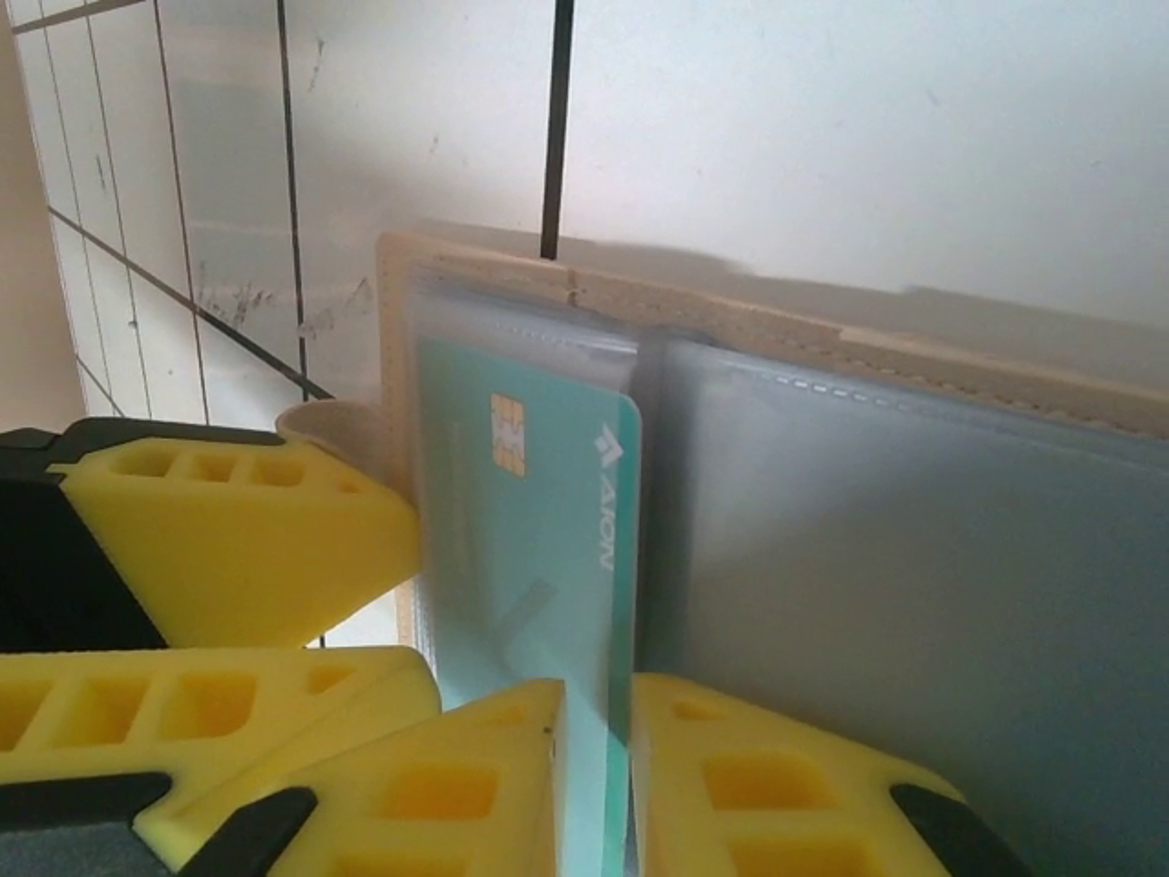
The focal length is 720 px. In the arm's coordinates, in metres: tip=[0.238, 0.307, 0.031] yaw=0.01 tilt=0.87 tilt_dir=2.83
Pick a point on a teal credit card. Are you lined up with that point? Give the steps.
Teal credit card: at (530, 455)
Spot straight below the gripper: (621, 701)
Error right in the image ≈ -0.018 m
Error up in the image ≈ 0.030 m
Image right, in the arm's axes = (cos(yaw), sin(yaw)) = (cos(0.01), sin(0.01)) = (1.000, 0.010)
Image up, in the arm's axes = (-sin(yaw), cos(yaw)) = (-0.010, 1.000)
Move = error right × image right + error up × image up = -0.018 × (1.000, 0.010) + 0.030 × (-0.010, 1.000) = (-0.018, 0.030) m
Goal = tip + move = (0.238, 0.307) + (-0.018, 0.030) = (0.220, 0.337) m
Length of the move = √((-0.018)² + 0.030²) = 0.035 m
Lined up (within 0.02 m)? 0.035 ≥ 0.02, so no
